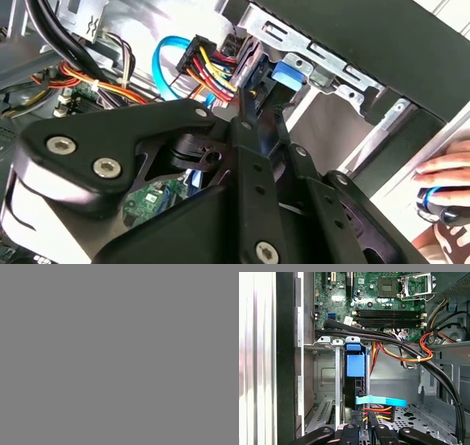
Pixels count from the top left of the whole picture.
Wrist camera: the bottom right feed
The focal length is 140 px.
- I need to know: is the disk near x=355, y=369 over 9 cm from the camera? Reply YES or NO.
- YES
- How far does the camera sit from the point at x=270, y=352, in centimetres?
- The depth is 31.7 cm.
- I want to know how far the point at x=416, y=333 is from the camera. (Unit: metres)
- Maybe 0.319 m.
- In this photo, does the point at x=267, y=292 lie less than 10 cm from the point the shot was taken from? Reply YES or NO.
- NO
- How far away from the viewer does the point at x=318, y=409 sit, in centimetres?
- Its depth is about 26.3 cm.
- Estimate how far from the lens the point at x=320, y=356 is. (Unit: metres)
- Somewhere near 0.320 m.
